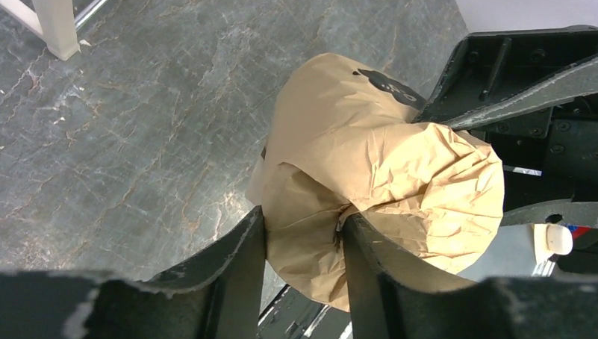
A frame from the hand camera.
Is it the roll @ column 377, row 161 or the point at column 465, row 80 that's closer to the camera?
Answer:
Looks like the roll @ column 377, row 161.
which one is more distant the grey tabletop @ column 136, row 125 or the point at column 484, row 272
Answer:
The point at column 484, row 272 is more distant.
Can you see whether the point at column 508, row 65 or the point at column 38, row 53 is farther from the camera?
Answer:
The point at column 38, row 53 is farther.
Say the depth of the point at column 203, row 266. No need to be exact.
Answer:
Estimated at 8 centimeters.
In this image, which is closer: the point at column 367, row 33 or the point at column 378, row 212?
Answer:
The point at column 378, row 212 is nearer the lens.
